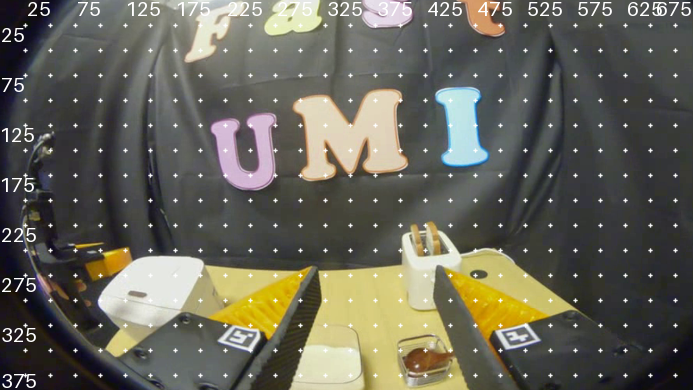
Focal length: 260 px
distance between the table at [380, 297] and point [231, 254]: 0.613 m
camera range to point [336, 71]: 0.777 m
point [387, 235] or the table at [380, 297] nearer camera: the table at [380, 297]
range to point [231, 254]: 0.909 m
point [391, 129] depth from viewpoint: 0.800 m
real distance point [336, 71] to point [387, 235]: 0.685 m
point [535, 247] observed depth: 0.786 m
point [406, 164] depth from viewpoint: 0.817 m
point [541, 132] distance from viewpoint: 0.718 m
